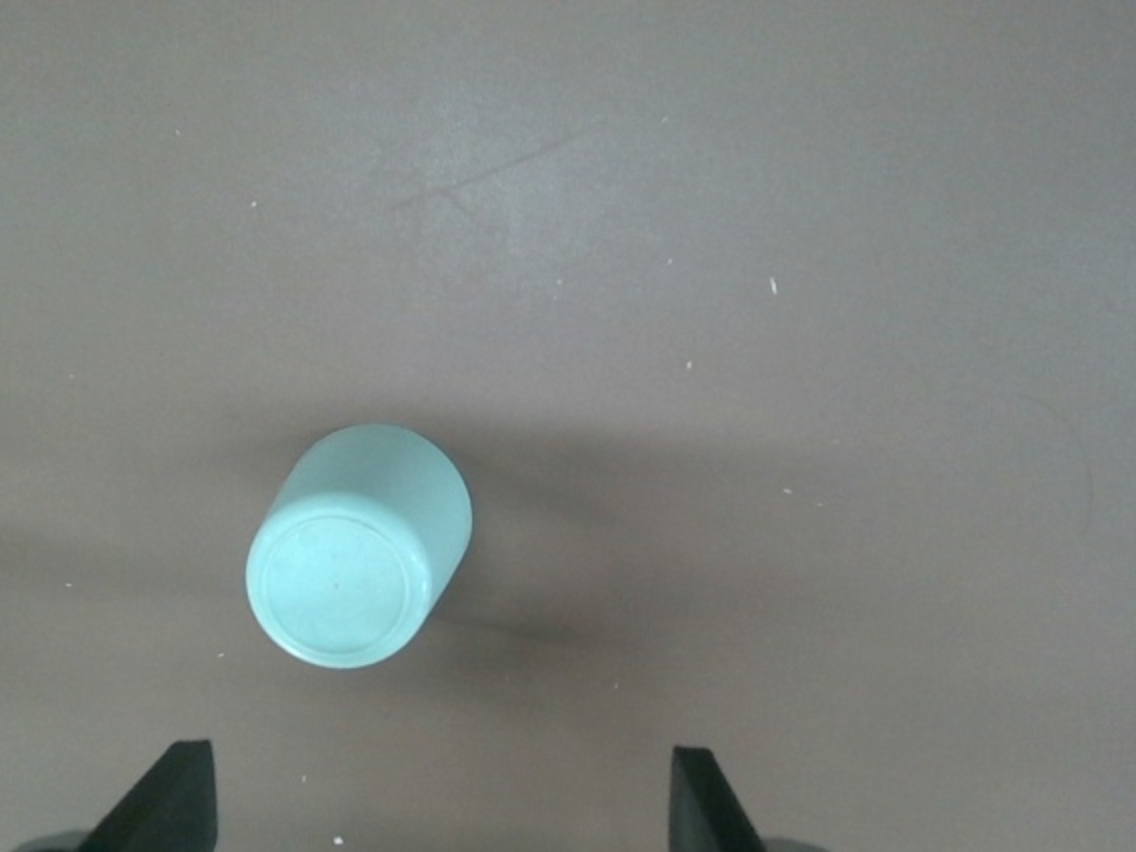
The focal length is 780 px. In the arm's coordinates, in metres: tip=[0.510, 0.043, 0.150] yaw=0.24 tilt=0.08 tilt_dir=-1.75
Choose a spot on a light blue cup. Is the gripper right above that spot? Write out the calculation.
Light blue cup: at (361, 545)
Spot straight below the gripper: (482, 559)
Offset right in the picture ≈ -0.032 m
Offset up in the picture ≈ 0.029 m
Picture right, in the arm's axes = (cos(yaw), sin(yaw)) = (cos(0.24), sin(0.24)) = (0.971, 0.238)
Picture up, in the arm's axes = (-sin(yaw), cos(yaw)) = (-0.238, 0.971)
Move = offset right × picture right + offset up × picture up = -0.032 × (0.971, 0.238) + 0.029 × (-0.238, 0.971) = (-0.038, 0.021) m
Goal = tip + move = (0.510, 0.043) + (-0.038, 0.021) = (0.472, 0.064) m
Distance to move = √((-0.038)² + 0.021²) = 0.043 m
Lined up (within 0.02 m)? 0.043 ≥ 0.02, so no
